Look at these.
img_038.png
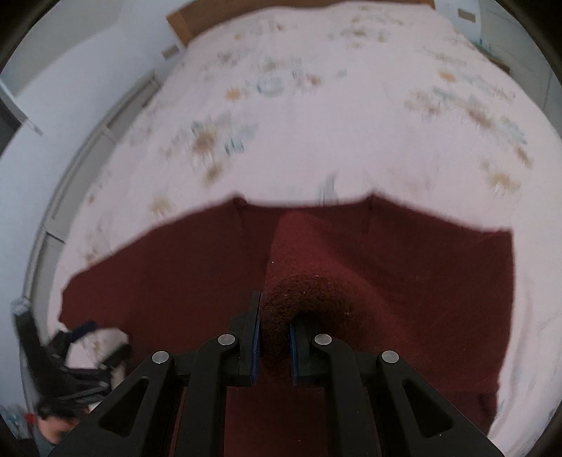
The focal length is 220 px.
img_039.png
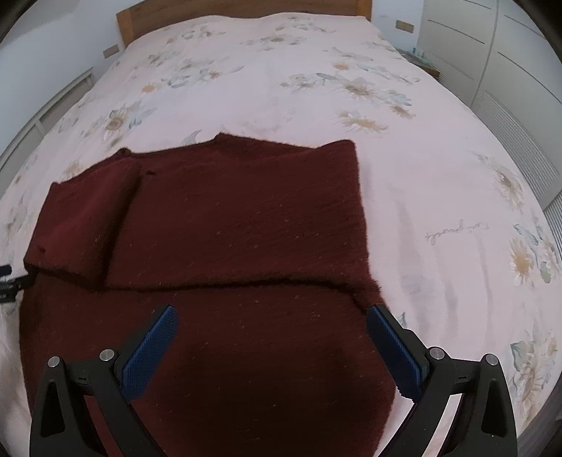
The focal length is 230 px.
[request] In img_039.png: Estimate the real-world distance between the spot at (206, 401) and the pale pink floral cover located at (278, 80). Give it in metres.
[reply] Approximately 0.569 meters
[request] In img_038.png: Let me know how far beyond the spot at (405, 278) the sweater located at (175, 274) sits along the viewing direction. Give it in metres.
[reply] Approximately 0.092 meters
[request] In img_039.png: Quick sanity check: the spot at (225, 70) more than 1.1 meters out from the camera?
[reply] Nope
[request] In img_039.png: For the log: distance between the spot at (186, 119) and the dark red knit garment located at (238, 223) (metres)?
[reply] Approximately 0.275 meters
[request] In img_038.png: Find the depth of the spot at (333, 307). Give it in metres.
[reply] Approximately 0.087 meters
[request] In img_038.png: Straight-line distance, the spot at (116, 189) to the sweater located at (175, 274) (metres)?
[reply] Approximately 0.437 meters
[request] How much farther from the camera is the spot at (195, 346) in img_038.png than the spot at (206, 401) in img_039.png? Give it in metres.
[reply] 0.091 meters
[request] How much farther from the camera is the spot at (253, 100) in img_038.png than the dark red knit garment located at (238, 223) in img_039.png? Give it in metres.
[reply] 0.215 meters
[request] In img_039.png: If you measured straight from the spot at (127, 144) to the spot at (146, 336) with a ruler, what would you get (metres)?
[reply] Approximately 0.403 meters
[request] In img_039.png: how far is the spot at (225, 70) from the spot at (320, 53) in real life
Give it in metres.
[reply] Approximately 0.343 meters
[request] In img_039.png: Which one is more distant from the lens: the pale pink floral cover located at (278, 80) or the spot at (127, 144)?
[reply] The pale pink floral cover located at (278, 80)
